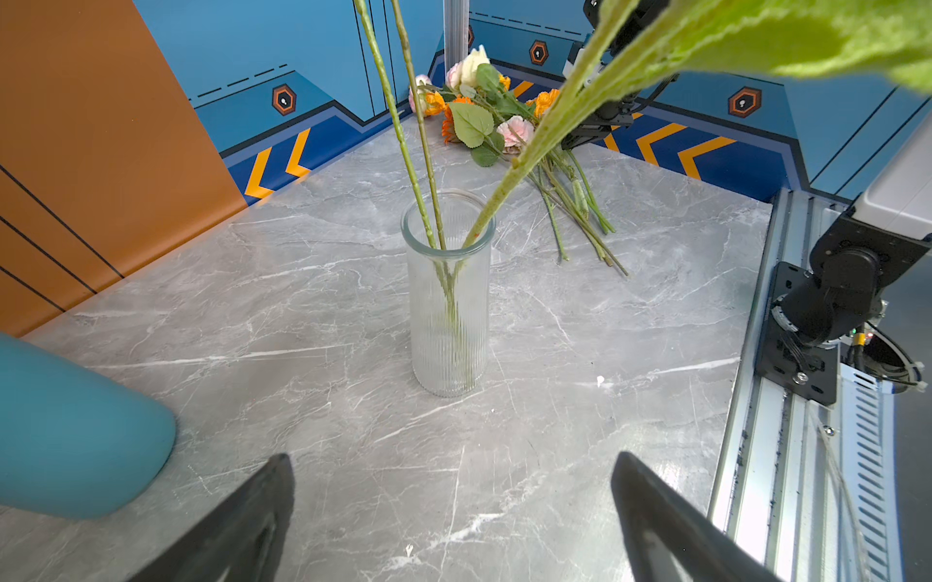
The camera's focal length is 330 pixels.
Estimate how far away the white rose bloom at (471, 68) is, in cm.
69.2
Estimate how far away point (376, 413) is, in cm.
34.9
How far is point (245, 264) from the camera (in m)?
0.480
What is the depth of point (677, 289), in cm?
44.8
